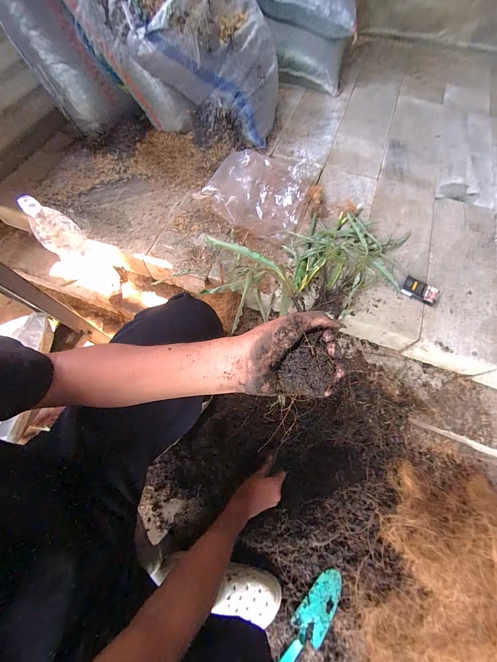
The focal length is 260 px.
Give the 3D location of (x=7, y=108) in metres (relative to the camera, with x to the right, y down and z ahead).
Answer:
(-0.755, -0.697, 0.802)

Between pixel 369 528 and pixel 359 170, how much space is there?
1.127 meters

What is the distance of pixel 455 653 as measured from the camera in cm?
51.4

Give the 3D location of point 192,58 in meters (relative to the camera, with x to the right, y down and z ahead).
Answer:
(-0.152, -0.743, 0.698)

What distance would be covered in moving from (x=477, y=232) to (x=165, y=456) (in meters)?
1.194

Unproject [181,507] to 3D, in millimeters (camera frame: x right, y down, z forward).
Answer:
(-170, 448, 648)

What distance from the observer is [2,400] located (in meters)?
0.272

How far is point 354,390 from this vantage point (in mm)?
697

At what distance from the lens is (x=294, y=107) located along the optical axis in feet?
3.544

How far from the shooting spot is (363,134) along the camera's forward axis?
1.039 meters

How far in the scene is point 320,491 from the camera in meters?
0.606

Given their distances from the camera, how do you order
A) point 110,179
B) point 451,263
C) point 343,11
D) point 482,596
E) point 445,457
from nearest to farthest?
1. point 482,596
2. point 445,457
3. point 451,263
4. point 110,179
5. point 343,11

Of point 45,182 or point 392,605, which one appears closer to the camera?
point 392,605

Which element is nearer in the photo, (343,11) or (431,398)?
(431,398)

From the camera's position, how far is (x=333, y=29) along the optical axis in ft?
3.418

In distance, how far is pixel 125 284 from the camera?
820mm

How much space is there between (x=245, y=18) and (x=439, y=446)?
135.4 cm

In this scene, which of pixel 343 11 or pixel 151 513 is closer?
pixel 151 513

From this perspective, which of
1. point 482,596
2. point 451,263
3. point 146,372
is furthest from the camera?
point 451,263

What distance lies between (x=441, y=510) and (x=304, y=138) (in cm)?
128.4

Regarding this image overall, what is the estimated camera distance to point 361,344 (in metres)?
0.774

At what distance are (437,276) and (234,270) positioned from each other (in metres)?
0.608

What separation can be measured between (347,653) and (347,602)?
0.089 meters
